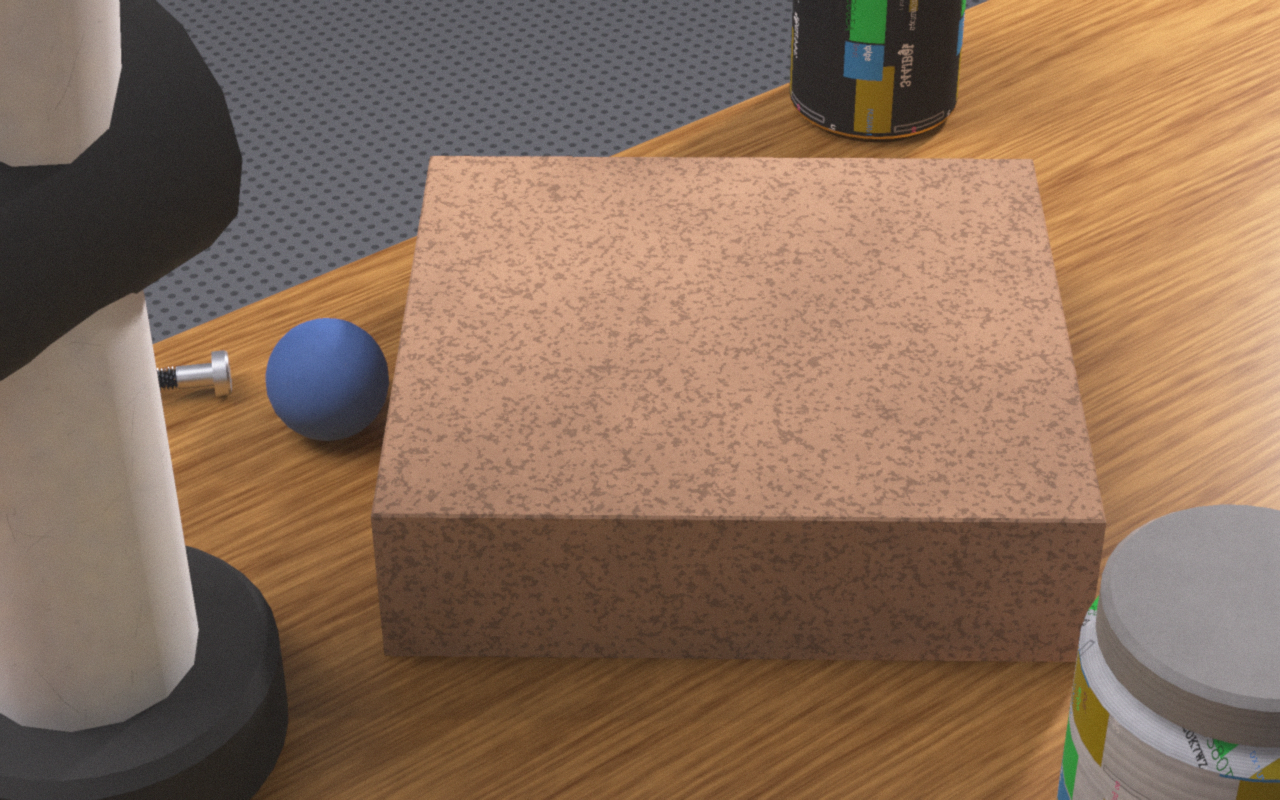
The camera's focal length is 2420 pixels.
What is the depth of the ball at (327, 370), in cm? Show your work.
Real size ≈ 3.9 cm
Opposite edges: (327, 318), (327, 440)
Apparent size = 440 - 318 = 122 px
Distance from the camera = focal length * real size / apparent size = 2420 * 3.9 / 122 = 77.4 cm
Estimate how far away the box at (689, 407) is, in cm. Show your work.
Real size ≈ 20.5 cm
Opposite edges: (389, 404), (1083, 411)
Apparent size = sqrt((1083 - 389)^2 + (411 - 404)^2) = 694 px
Distance from the camera = focal length * real size / apparent size = 2420 * 20.5 / 694 = 71.5 cm
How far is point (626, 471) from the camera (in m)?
0.692
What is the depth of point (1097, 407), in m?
0.803
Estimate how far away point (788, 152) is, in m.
0.930
